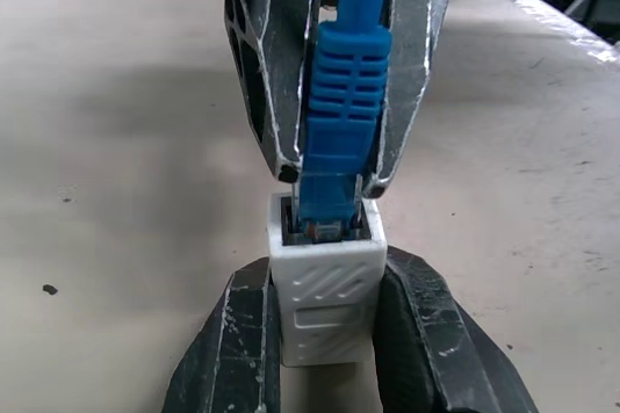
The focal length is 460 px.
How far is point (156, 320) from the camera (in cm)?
10.0
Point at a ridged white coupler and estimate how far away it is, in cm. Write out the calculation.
Pixel: (325, 298)
Edge pixels: (273, 280), (382, 275)
Span in pixels = sqrt((382 - 273)^2 + (280 - 275)^2) = 109 px
Physical span: about 2.0 cm
Distance from the camera = focal length * physical span / span in pixels = 460 * 2.0 / 109 = 8.4 cm
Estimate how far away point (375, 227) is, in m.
0.081
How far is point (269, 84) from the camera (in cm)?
7.2
